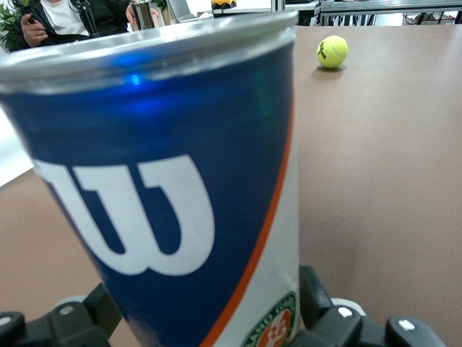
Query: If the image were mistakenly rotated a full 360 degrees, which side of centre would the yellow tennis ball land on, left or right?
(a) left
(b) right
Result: (b) right
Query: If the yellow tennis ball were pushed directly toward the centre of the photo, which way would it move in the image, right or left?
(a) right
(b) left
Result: (b) left
